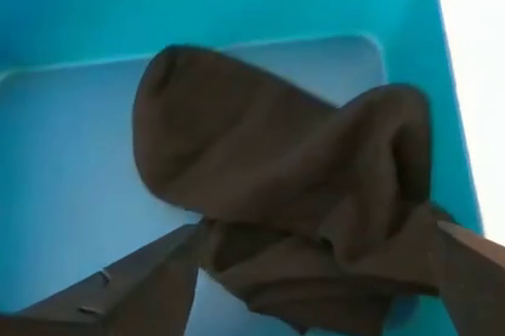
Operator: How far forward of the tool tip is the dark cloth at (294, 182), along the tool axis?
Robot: 7.7 centimeters
